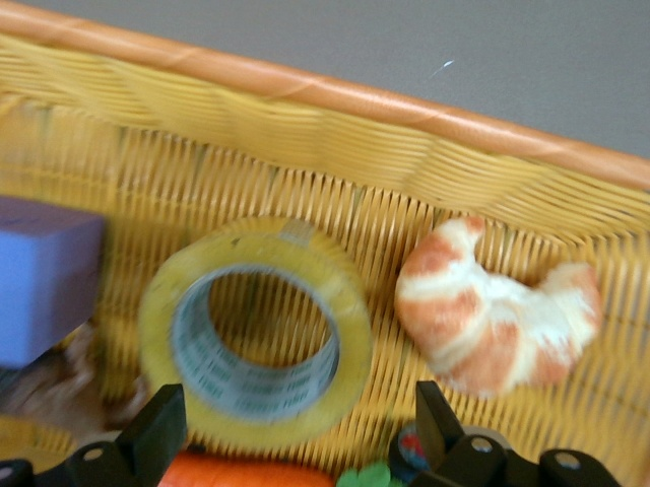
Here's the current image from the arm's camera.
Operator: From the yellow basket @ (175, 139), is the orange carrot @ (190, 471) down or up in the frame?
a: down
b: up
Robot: a
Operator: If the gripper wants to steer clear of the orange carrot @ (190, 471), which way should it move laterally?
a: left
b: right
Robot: b
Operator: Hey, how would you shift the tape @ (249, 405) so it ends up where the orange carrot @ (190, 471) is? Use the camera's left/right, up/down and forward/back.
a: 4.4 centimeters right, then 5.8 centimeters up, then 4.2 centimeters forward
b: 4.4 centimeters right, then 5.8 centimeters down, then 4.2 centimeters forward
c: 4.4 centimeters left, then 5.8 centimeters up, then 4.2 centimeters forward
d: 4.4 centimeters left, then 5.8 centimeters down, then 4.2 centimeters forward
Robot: d
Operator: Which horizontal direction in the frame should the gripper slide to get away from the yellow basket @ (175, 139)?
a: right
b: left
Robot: a
